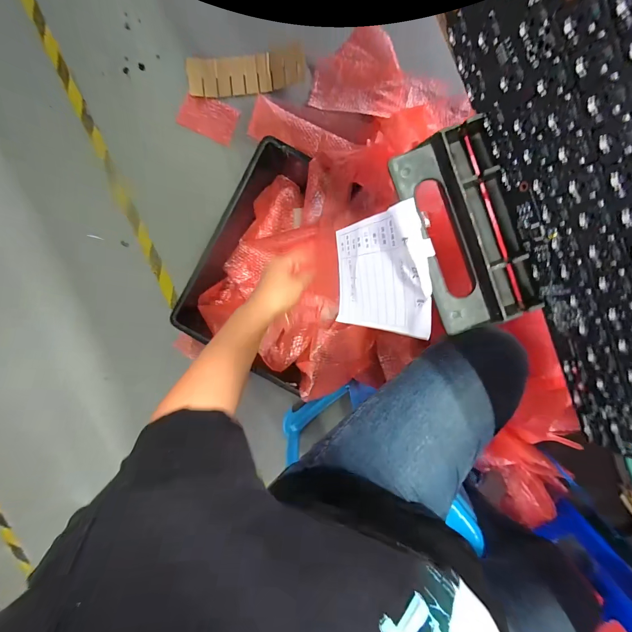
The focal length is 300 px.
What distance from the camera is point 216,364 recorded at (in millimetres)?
404

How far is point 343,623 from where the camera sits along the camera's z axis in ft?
0.58

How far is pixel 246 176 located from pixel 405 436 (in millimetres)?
661

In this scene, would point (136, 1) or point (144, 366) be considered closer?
point (136, 1)

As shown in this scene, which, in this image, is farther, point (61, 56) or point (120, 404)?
point (120, 404)

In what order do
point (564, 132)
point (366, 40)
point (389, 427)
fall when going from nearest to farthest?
point (564, 132) < point (389, 427) < point (366, 40)

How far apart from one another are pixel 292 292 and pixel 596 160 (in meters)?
0.35

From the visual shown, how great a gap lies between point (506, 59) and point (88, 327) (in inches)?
60.52

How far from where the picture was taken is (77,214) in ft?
4.17

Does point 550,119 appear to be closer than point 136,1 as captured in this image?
Yes

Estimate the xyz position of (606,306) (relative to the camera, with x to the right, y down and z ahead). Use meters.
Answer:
(0.166, -0.005, 0.169)

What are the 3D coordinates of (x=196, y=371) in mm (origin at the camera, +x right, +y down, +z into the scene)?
(-160, 75, 395)

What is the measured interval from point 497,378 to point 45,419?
1.71m

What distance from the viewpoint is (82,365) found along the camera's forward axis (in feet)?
4.30

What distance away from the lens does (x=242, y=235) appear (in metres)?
0.83

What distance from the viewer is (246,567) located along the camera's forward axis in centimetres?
18.9

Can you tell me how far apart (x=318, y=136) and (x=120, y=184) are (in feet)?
2.17

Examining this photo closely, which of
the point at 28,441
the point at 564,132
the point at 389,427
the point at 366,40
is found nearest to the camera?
the point at 564,132

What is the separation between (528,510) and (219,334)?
105.8 cm

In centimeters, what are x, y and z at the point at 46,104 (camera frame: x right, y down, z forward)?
(-96.7, -75.7, 105.9)

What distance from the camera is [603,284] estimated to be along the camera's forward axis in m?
0.17

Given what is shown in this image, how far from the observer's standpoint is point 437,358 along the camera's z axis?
435 millimetres

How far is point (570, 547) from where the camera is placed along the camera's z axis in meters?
0.85
